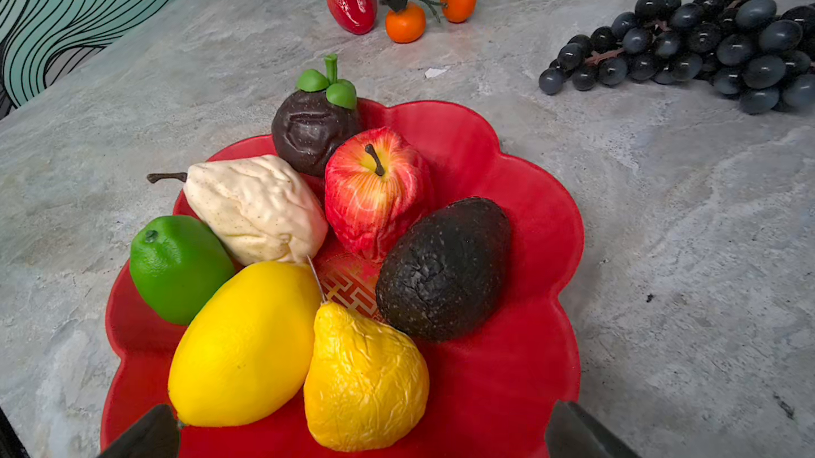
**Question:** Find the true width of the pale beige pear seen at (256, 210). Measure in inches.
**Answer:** 3.1 in.

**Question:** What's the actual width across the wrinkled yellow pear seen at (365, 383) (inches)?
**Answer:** 2.1 in.

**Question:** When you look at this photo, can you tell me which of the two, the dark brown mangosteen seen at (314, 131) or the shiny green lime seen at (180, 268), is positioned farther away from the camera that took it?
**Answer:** The dark brown mangosteen.

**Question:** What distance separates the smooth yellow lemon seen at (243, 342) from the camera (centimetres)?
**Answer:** 17.1 cm.

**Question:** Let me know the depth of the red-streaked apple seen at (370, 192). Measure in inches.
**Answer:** 7.9 in.

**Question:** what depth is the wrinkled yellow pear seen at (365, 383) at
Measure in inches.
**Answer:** 6.1 in.

